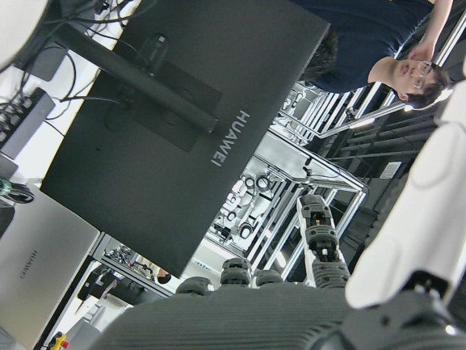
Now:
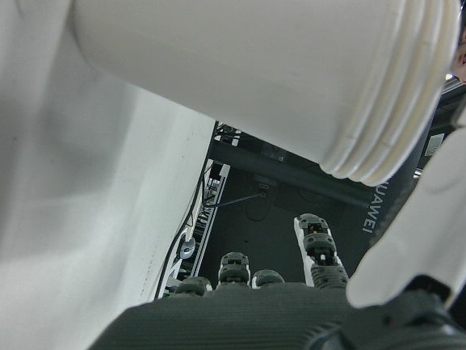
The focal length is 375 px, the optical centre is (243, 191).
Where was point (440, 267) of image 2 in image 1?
moved
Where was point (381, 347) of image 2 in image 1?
on the gripper
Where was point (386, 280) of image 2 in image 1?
moved
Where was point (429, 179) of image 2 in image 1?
moved
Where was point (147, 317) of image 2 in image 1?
on the gripper
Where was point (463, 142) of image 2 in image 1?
moved
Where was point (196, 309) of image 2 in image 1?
on the gripper
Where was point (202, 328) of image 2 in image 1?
on the gripper
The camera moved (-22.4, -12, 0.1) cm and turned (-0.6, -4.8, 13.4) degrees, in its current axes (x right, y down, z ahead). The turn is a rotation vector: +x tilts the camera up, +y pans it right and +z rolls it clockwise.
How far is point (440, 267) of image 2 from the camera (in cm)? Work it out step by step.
In image 1: it moved, so can't triangulate
Estimated depth ≈ 9.2 cm
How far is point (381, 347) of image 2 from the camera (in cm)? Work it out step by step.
In image 1: it moves with the camera, so can't triangulate
Estimated depth ≈ 7.9 cm
